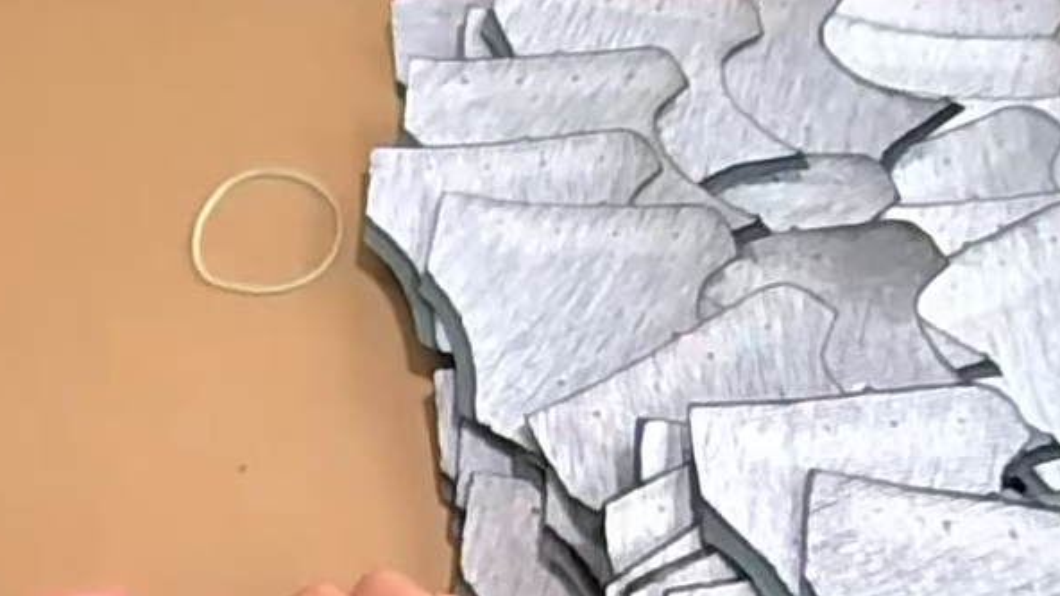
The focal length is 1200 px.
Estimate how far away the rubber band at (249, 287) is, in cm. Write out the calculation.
Opposite edges: (188, 234), (345, 234)
Real size ≈ 5.9 cm
Apparent size = 345 - 188 = 157 px
Depth = focal length * real size / apparent size = 1200 * 5.9 / 157 = 45.1 cm
